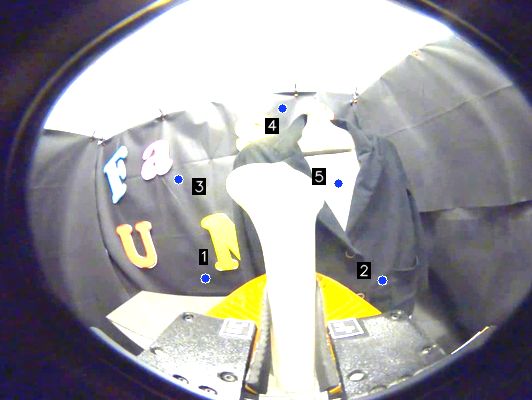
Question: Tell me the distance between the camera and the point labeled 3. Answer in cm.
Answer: 80.9

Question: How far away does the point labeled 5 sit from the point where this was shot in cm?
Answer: 33.4

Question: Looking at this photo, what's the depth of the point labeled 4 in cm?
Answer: 85.1

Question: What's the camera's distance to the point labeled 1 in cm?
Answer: 79.2

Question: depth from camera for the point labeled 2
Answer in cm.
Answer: 29.7

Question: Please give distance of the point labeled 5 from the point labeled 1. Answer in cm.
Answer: 81.5

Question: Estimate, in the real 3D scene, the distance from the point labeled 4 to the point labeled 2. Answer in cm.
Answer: 97.7

